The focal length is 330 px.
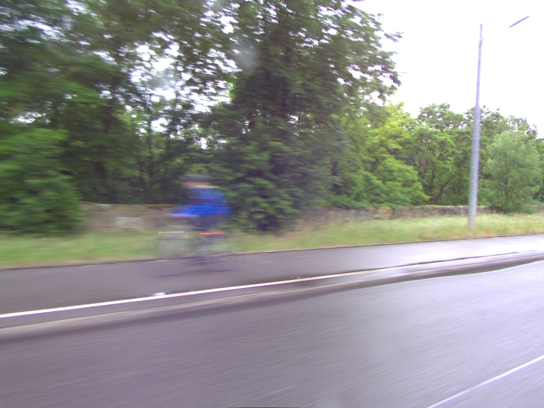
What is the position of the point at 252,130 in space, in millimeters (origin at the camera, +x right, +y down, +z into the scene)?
(-693, -2480, 11761)

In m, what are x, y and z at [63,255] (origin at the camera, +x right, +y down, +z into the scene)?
(-4.17, 0.99, 6.63)

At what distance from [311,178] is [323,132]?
1.80 m

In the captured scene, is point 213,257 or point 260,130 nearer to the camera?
point 213,257

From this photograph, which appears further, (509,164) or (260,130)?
(509,164)

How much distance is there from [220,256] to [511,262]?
8.36 meters

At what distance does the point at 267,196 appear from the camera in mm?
11472

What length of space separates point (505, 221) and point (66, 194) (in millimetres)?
19653

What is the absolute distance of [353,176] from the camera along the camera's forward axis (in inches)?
873

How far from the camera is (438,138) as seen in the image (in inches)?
1187

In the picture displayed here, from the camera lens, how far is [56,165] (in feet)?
33.9

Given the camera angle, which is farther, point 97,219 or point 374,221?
point 374,221

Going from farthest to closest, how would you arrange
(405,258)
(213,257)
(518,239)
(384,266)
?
(518,239)
(405,258)
(384,266)
(213,257)

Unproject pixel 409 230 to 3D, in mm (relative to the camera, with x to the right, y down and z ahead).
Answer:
(5131, 943, 12571)

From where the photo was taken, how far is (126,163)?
13838 millimetres

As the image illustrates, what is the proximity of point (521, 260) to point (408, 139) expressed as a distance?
100 feet

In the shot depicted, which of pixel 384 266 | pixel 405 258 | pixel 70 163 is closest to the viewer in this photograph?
pixel 384 266

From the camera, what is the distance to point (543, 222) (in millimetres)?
17572

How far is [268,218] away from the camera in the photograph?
38.4 ft

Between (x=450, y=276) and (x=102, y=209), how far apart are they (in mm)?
10450

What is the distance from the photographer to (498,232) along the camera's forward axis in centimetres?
1504

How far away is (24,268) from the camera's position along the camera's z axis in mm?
5932

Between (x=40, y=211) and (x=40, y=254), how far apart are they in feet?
9.98
